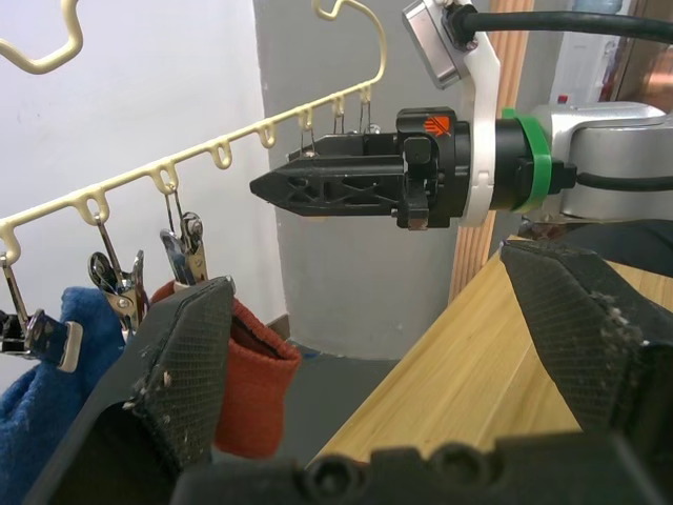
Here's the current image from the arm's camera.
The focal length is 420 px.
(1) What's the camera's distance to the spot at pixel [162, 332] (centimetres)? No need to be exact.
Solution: 7 cm
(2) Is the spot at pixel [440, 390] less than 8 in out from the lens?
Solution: no
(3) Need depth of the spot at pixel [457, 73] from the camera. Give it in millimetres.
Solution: 192 mm
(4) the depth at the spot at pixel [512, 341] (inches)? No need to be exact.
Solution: 18 in
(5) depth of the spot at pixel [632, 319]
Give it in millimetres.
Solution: 65 mm
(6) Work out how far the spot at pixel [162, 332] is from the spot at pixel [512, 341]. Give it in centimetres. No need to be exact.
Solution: 46 cm
